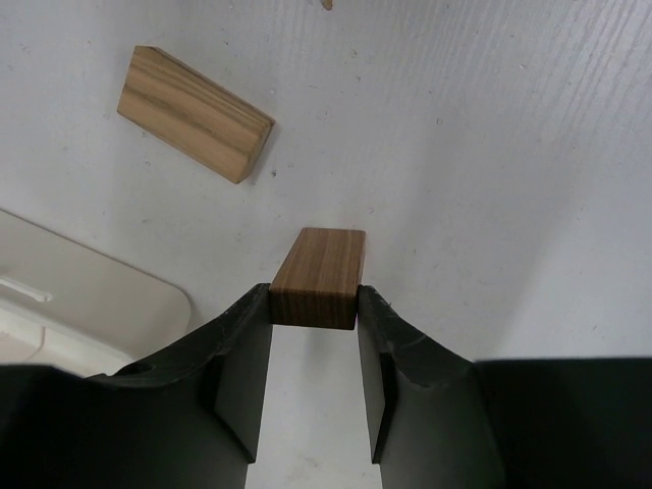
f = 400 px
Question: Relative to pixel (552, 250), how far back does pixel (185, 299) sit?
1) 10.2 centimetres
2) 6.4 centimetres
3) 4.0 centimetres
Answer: 3

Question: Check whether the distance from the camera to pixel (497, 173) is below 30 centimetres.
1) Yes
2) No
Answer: 1

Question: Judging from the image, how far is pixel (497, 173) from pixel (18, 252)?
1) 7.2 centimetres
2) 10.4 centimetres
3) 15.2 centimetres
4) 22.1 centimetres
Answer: 4

